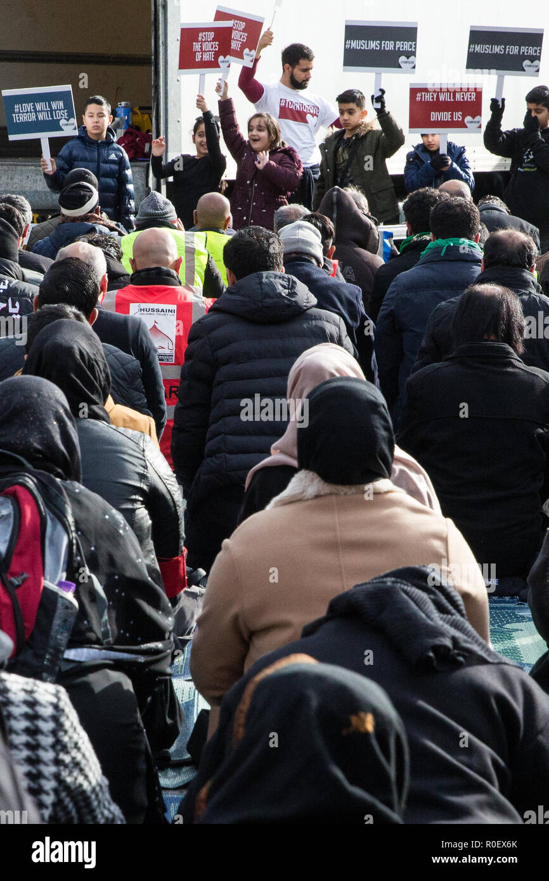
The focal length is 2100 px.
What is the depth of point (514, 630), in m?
8.578
